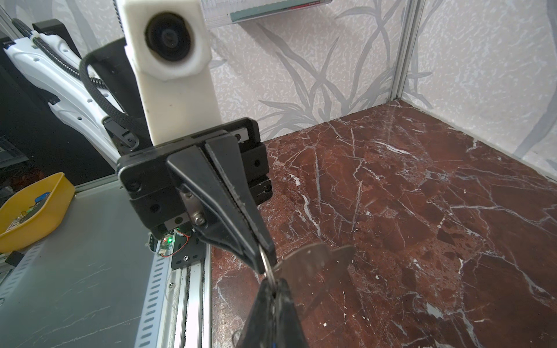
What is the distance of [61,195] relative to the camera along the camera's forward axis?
603 millimetres

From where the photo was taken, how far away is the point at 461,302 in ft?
0.945

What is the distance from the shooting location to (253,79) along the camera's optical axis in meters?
0.624

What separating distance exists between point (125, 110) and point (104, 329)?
40.4 cm

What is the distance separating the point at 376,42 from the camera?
63.8 centimetres

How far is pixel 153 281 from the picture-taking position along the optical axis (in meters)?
0.401

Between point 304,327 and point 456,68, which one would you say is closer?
point 304,327

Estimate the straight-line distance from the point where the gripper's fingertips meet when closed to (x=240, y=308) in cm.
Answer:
29.9

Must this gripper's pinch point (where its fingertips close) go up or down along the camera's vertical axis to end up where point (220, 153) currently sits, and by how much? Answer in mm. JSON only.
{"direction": "up", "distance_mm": 63}

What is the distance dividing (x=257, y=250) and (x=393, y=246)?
14.50 inches

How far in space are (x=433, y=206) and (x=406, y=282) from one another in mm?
170

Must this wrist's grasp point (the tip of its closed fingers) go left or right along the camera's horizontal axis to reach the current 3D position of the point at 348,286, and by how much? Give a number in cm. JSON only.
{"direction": "right", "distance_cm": 13.2}

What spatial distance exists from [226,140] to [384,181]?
45.3 cm

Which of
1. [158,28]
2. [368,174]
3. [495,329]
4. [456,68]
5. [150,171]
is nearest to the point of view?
[158,28]

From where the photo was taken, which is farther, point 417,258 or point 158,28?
point 417,258

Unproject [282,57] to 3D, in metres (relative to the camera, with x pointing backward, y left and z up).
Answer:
(-0.607, -0.034, 0.340)

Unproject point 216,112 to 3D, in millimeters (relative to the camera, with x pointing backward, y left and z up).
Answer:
(-147, 41, 44)

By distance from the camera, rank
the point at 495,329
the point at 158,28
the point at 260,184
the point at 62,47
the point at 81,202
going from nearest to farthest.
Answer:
the point at 158,28 → the point at 260,184 → the point at 495,329 → the point at 62,47 → the point at 81,202

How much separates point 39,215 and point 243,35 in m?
0.708

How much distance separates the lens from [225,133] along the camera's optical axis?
139 millimetres

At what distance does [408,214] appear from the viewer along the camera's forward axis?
0.398 meters

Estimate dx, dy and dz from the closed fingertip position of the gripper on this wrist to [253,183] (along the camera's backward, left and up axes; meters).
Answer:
(-0.077, 0.014, 0.044)

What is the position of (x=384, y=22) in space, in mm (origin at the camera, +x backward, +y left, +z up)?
(-609, -353, 445)

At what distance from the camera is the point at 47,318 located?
15.24 inches

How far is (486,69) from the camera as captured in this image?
0.479 meters

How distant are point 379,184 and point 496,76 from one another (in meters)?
0.367

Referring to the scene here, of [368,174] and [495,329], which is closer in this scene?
[495,329]
